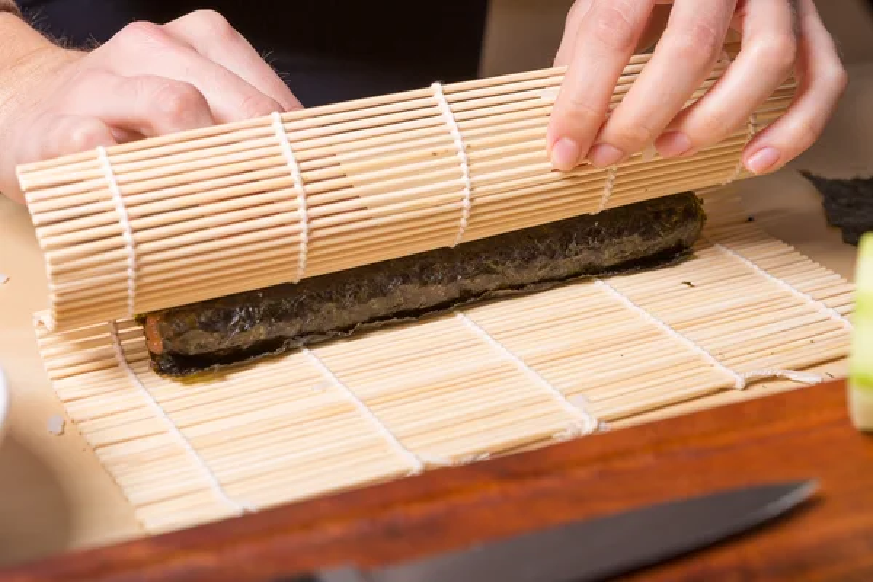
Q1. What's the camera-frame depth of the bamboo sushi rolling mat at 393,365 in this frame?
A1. 22.1 inches

